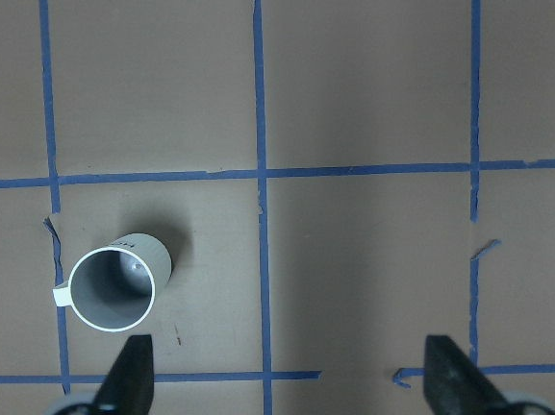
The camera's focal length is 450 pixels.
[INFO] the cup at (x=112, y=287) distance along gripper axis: 33.0 cm
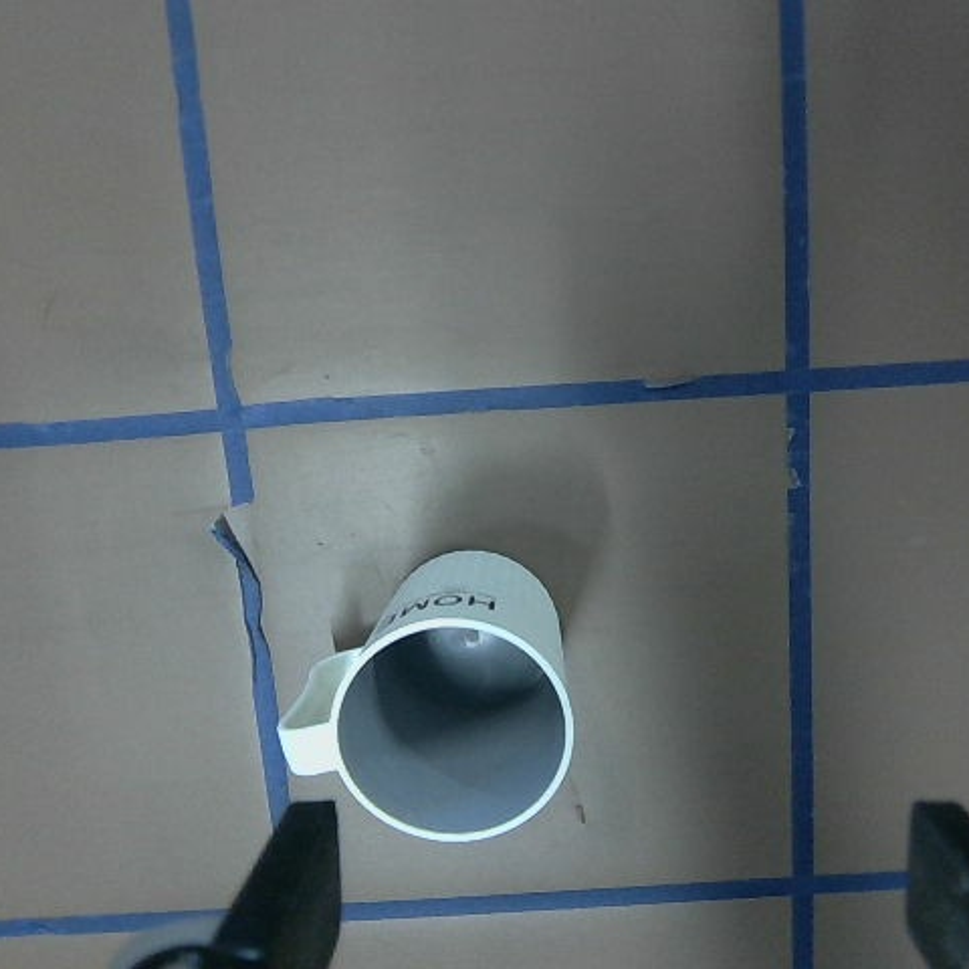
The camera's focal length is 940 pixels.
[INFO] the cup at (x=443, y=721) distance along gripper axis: 22.0 cm
